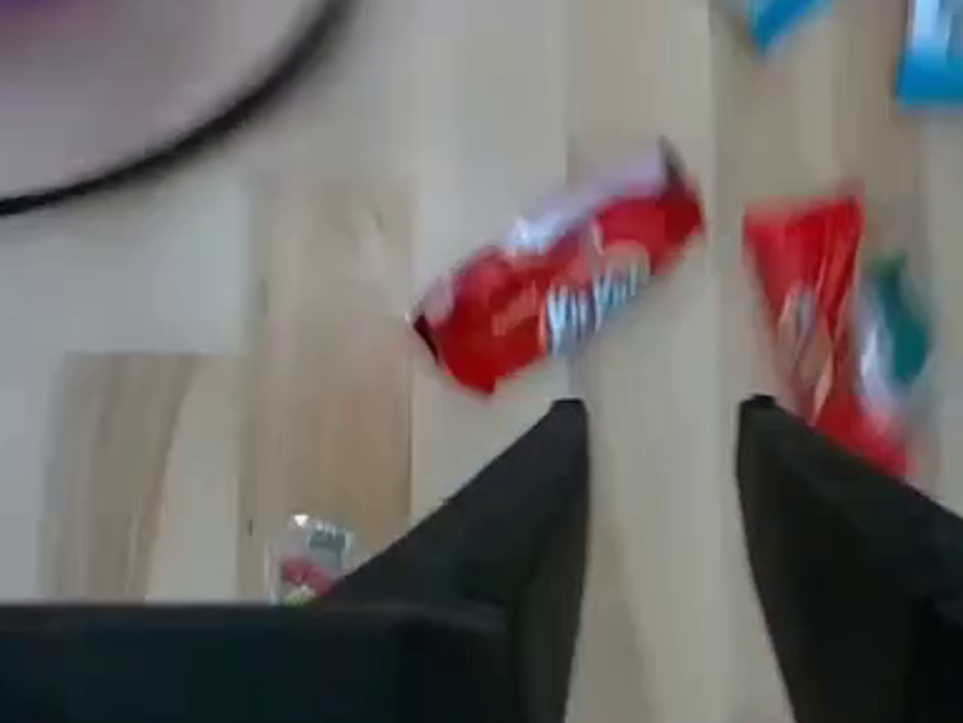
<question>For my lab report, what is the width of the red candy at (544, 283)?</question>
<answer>1.4 in</answer>
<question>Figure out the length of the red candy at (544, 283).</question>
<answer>3.5 in</answer>
